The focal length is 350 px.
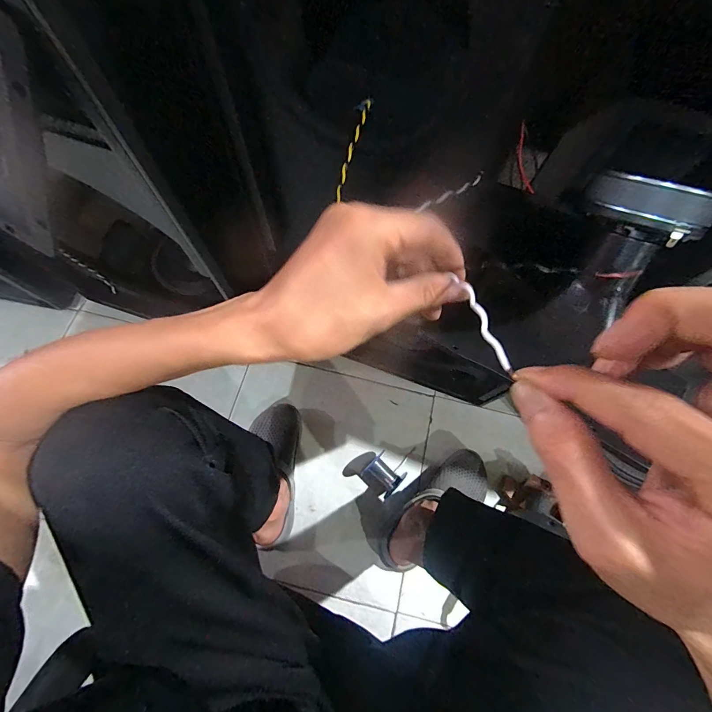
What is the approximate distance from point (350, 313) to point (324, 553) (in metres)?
0.597

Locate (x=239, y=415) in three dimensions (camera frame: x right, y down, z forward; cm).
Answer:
(-23.9, 12.2, 71.7)

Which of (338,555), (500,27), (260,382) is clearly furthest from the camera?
(260,382)

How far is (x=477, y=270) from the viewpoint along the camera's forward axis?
398 millimetres

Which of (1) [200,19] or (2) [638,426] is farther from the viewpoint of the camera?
(1) [200,19]

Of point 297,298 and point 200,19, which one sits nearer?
point 297,298

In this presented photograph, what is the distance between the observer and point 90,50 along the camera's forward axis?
0.210 m

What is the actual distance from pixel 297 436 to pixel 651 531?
0.603 metres

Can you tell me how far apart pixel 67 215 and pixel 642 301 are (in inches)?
33.10

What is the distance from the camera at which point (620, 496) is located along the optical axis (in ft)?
0.391

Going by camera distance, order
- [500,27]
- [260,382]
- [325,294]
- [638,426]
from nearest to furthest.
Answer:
[638,426] < [325,294] < [500,27] < [260,382]

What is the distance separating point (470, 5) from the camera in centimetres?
29.5

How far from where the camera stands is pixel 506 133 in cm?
35.4

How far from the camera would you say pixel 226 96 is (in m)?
0.279

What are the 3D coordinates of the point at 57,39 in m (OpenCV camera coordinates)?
(-0.169, -0.180, 0.199)

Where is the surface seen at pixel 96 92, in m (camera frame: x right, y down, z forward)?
(-0.169, -0.172, 0.229)

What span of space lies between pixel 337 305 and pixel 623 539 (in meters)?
0.146

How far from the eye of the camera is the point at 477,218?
1.276ft

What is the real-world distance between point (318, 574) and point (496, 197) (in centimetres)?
65.5

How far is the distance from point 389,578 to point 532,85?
0.731 meters

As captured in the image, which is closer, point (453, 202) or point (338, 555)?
point (453, 202)

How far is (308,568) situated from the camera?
63.0 centimetres

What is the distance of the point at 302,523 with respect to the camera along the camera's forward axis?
0.653 meters
